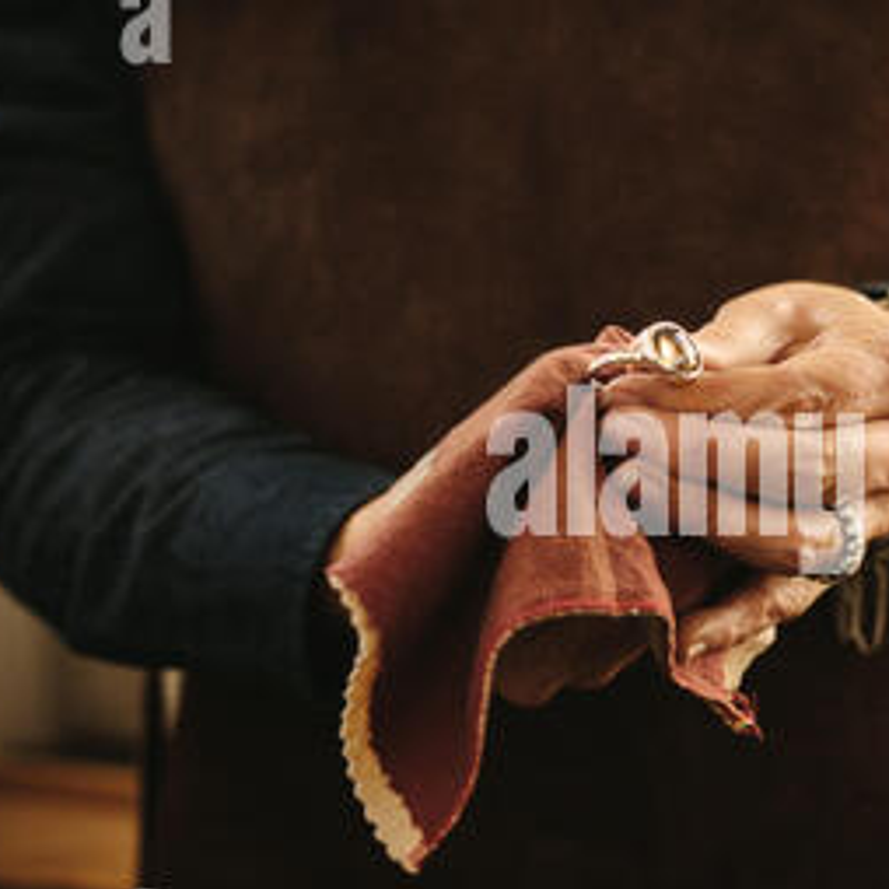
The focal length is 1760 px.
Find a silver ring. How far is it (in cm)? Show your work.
Position in the image: (652, 355)
Edges: (586, 369), (698, 348)
Size in pixels = √((698 - 586)² + (369 - 348)²) = 114 px
Physical size ≈ 3.1 cm
Depth = focal length · physical size / size in pixels = 1760 · 3.1 / 114 = 47.9 cm
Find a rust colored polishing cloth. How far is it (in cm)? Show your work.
Position in the image: (498, 607)
Edges: (365, 810), (624, 334)
Size in pixels = √((624 - 365)² + (810 - 334)²) = 542 px
Physical size ≈ 14.9 cm
Depth = focal length · physical size / size in pixels = 1760 · 14.9 / 542 = 48.4 cm
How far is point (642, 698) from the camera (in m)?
0.649
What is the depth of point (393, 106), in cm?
66.0
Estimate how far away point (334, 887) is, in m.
0.676
